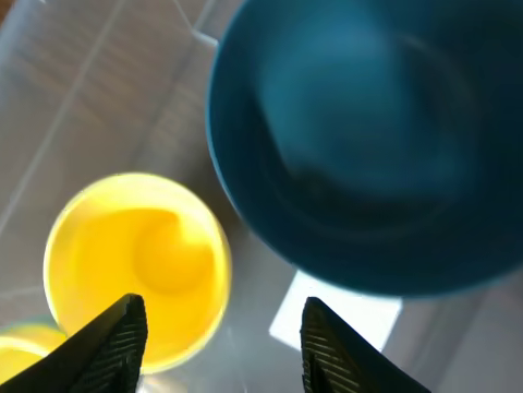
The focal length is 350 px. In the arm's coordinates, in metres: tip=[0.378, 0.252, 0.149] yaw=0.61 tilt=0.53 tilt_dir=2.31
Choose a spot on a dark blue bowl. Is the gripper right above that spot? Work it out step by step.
Dark blue bowl: at (386, 142)
Where the gripper would land: (236, 267)
Gap right in the picture ~ 0.094 m
Gap up in the picture ~ 0.080 m
Picture right, in the arm's axes = (cos(yaw), sin(yaw)) = (cos(0.61), sin(0.61)) = (0.820, 0.573)
Picture up, in the arm's axes = (-sin(yaw), cos(yaw)) = (-0.573, 0.820)
Move = gap right * picture right + gap up * picture up = 0.094 * (0.820, 0.573) + 0.080 * (-0.573, 0.820) = (0.031, 0.119) m
Goal = tip + move = (0.378, 0.252) + (0.031, 0.119) = (0.409, 0.371) m
Distance to move = sqrt(0.031**2 + 0.119**2) = 0.123 m
Lined up (within 0.02 m)? 0.123 >= 0.02, so no
